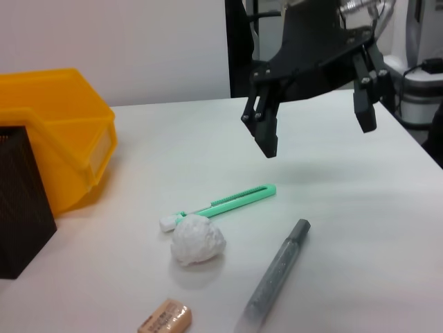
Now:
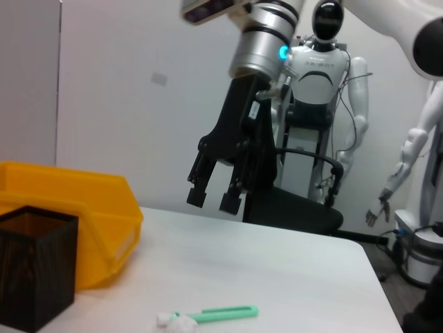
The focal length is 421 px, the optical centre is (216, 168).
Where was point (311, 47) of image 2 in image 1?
out of view
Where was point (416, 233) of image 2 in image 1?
[406, 76]
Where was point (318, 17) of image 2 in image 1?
out of view
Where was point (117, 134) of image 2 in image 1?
[58, 24]
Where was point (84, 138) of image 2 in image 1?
[21, 39]
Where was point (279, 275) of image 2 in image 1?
[288, 144]
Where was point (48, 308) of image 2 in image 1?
[23, 244]
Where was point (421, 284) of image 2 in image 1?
[416, 125]
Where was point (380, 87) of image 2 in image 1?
out of view
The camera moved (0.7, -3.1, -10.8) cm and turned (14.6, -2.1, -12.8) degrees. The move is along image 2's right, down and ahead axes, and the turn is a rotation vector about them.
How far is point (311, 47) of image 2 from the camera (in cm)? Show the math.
Match in image 1: out of view, so can't triangulate
Depth by eye ≈ 232.9 cm
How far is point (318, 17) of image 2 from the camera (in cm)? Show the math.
Match in image 1: out of view, so can't triangulate
Depth by eye ≈ 211.8 cm
